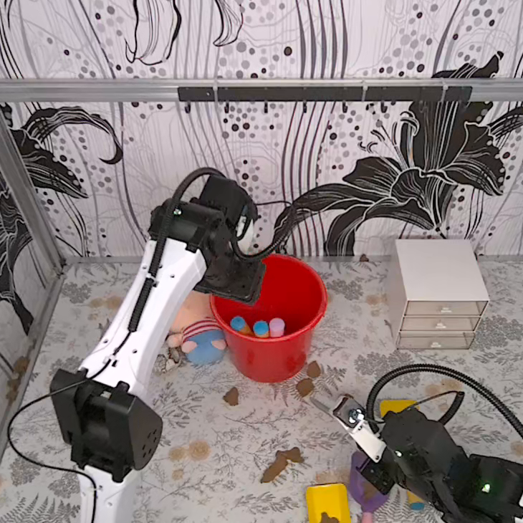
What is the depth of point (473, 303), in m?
1.018
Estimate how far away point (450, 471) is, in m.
0.593
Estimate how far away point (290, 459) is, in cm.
91.8
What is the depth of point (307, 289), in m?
0.952
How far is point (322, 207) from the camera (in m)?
1.170
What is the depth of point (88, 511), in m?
0.606
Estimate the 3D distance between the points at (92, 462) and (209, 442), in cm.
36.6
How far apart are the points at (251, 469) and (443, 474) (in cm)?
41.2
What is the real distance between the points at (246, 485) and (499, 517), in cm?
46.0
